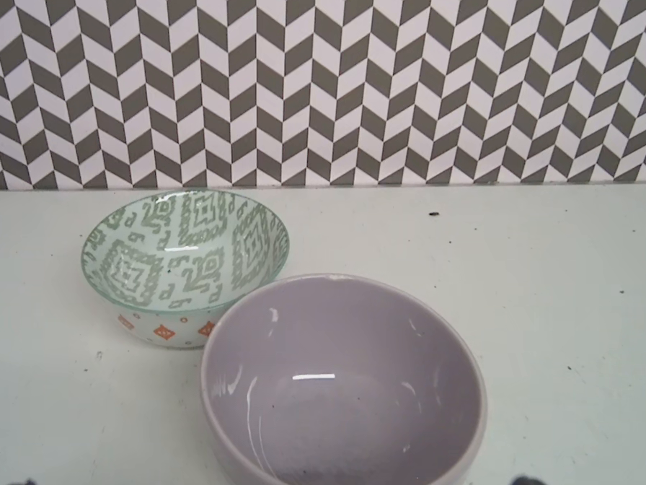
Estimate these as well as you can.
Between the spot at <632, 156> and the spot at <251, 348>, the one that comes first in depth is the spot at <251, 348>.
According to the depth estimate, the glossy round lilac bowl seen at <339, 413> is 259 millimetres from the camera.
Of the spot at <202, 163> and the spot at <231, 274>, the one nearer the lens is the spot at <231, 274>.
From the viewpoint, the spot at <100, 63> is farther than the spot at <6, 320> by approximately 102 millimetres.
